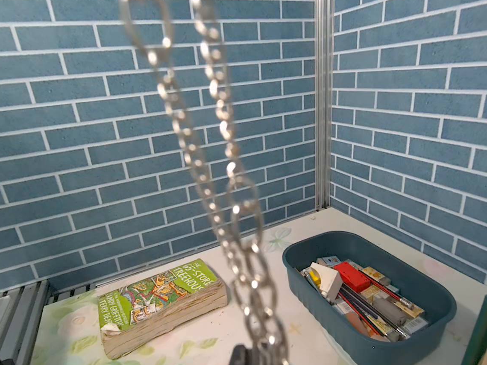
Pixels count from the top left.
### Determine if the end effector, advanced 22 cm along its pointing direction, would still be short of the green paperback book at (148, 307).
yep

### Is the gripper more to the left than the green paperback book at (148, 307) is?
nope

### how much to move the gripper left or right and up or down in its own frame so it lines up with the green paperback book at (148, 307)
16.0 cm to the left, 28.0 cm down

